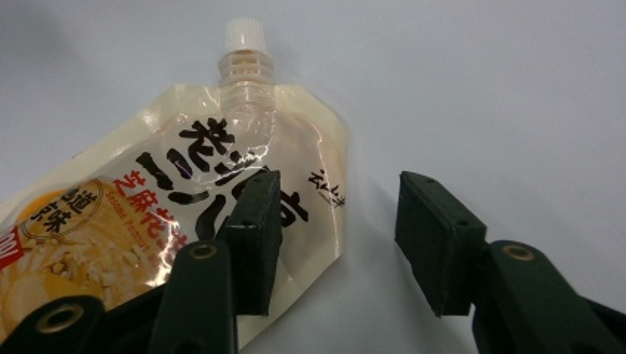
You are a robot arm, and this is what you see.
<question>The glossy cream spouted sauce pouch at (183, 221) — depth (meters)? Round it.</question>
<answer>0.10 m, roughly.</answer>
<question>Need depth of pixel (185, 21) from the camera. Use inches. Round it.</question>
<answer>Looks like 6 in.</answer>
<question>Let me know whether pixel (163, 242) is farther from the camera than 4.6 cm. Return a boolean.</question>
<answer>true</answer>
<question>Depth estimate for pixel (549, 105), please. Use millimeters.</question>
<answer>I'd estimate 132 mm.</answer>
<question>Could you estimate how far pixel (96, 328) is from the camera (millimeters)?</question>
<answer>Somewhere near 51 mm.</answer>
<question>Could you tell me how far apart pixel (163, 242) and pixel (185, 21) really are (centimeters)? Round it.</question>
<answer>I'd say 12 cm.</answer>
